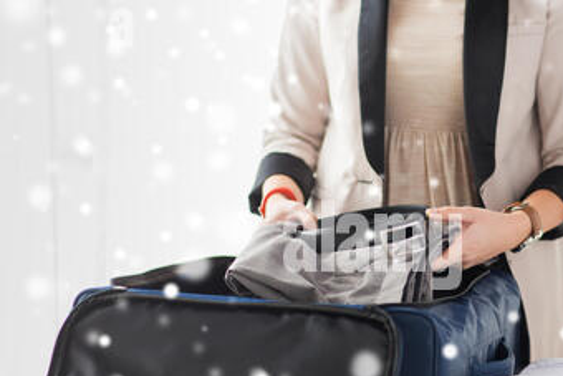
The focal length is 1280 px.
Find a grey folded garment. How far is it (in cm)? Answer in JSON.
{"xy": [338, 264], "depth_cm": 178.6}
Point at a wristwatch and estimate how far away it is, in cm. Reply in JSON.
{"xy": [532, 222], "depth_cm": 212.2}
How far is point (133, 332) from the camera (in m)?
1.636
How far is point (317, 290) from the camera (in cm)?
174.4
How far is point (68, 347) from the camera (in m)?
1.656
